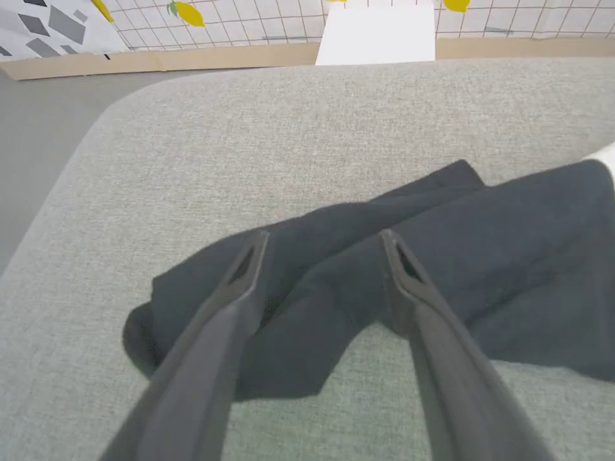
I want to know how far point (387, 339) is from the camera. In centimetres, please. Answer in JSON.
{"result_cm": 15.2}
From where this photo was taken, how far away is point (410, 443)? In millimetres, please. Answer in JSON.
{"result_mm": 131}
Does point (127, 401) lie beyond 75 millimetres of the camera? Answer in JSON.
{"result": true}
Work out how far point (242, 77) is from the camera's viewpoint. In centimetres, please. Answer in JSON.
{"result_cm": 29.0}
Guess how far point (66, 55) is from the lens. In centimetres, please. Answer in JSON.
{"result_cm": 91.3}
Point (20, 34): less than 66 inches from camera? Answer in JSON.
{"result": true}
